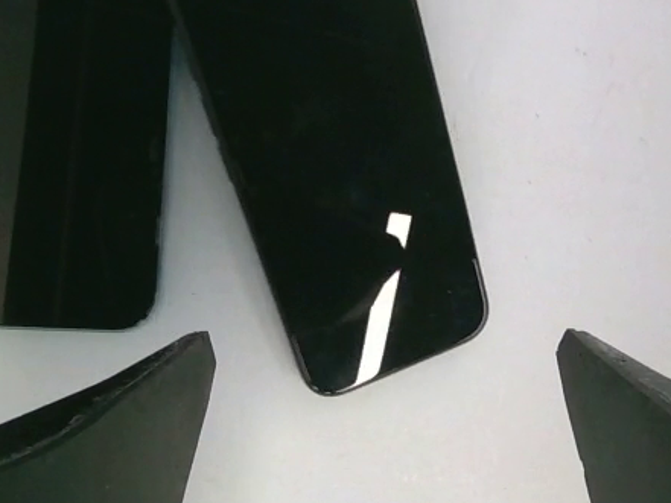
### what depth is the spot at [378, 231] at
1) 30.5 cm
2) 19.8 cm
2

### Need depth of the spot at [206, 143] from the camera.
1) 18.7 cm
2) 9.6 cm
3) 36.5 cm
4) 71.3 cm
1

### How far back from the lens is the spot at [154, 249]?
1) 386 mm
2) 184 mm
2

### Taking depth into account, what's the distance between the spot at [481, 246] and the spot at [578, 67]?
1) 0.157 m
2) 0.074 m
2

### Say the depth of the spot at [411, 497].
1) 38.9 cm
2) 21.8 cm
2

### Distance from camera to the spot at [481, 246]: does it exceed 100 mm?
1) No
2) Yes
2

